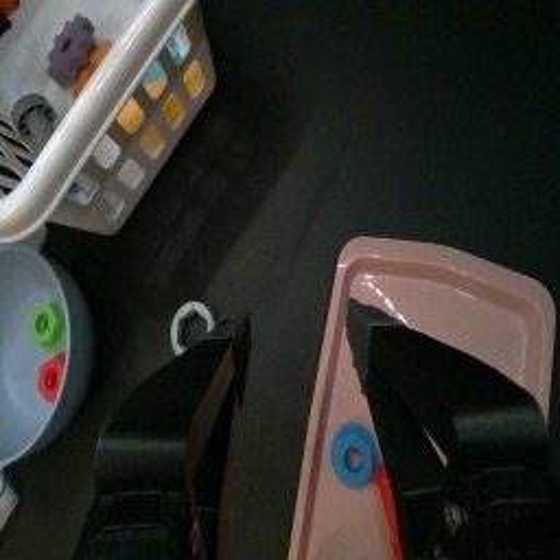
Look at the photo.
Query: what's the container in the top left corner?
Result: It's a white plastic basket with square holes in its side.
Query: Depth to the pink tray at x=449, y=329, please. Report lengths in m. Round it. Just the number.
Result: 0.23
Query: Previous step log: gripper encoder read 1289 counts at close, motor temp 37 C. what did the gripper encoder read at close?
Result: 1289 counts
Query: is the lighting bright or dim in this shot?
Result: It's fairly dim, with a dark background and a few glossy highlights.
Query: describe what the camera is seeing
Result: Two black gripper fingers reach over a dark surface with a pink tray, a blue-grey bowl, a white basket and some colourful small parts.
